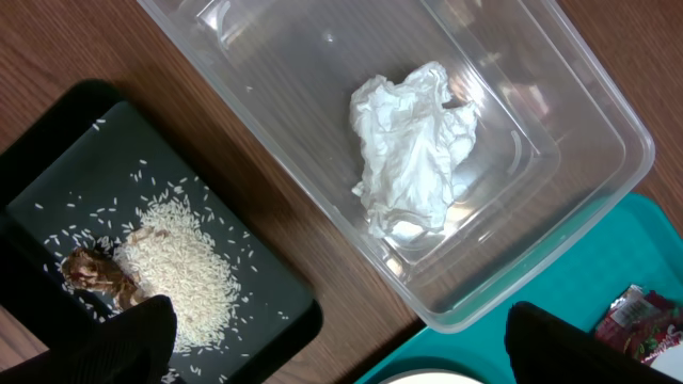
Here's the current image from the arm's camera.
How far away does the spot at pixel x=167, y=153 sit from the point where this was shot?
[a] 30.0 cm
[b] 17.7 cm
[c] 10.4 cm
[a] 30.0 cm

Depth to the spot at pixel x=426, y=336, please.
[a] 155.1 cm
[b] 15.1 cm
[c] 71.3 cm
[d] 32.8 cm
[d] 32.8 cm

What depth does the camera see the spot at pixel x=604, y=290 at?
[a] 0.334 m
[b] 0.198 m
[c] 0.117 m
[a] 0.334 m

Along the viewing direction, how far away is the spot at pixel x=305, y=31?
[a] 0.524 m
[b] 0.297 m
[b] 0.297 m

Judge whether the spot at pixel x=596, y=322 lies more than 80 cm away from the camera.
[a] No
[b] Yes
[a] No

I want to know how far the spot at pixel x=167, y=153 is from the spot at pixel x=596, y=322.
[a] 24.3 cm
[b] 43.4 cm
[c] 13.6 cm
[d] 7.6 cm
[b] 43.4 cm

